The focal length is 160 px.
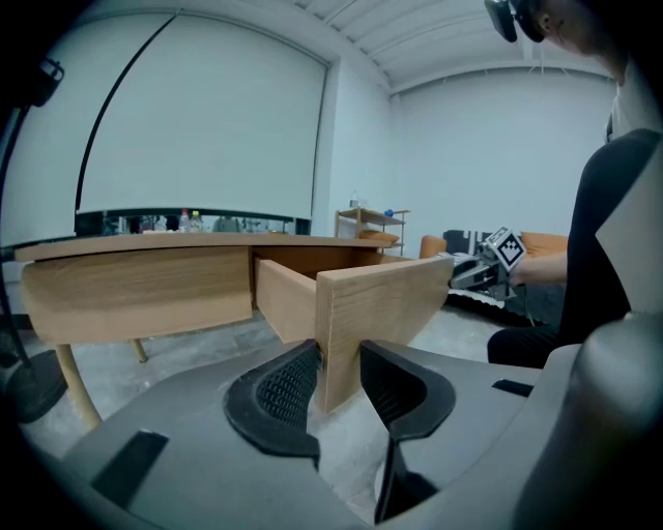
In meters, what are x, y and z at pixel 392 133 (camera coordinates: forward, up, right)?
(1.632, 1.742, 0.762)

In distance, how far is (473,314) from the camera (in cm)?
86.5

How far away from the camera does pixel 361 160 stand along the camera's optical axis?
1.342 m

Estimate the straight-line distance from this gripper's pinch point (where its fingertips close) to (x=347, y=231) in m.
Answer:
1.335

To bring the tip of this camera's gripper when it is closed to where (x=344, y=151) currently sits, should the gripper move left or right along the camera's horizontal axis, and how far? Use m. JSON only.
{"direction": "right", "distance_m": 0.081}

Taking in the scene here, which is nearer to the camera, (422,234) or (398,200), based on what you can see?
(422,234)

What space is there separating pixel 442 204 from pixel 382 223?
0.715 meters

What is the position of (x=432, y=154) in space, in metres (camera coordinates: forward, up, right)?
(1.380, 1.247, 1.111)

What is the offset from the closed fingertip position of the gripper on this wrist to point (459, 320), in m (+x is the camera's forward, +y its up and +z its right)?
(0.706, -0.307, 0.797)

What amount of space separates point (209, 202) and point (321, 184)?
0.860 meters

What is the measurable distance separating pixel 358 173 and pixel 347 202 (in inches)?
13.49

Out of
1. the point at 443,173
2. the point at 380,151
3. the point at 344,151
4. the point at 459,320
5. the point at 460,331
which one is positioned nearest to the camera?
the point at 460,331

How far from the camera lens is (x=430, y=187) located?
57.90 inches

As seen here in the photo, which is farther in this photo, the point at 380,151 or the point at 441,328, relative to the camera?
the point at 380,151

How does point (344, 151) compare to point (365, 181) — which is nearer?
point (344, 151)

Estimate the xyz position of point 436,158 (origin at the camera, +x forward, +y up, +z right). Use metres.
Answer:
(1.361, 1.182, 1.141)

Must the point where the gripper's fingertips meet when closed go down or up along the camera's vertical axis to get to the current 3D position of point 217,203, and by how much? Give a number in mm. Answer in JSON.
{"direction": "up", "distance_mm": 451}

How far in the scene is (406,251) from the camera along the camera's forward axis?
1.742 m

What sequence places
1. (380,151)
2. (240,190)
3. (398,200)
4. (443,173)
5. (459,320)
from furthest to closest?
(398,200) > (380,151) > (443,173) > (240,190) > (459,320)

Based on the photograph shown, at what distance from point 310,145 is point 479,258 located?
1.491 meters

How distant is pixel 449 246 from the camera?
52.41 inches

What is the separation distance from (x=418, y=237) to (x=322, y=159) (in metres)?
1.283

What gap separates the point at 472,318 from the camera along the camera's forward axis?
32.12 inches

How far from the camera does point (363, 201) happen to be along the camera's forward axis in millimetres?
1176

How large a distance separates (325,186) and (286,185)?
31.8 centimetres

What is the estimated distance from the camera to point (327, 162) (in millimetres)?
1165

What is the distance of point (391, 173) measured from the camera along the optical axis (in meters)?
1.708
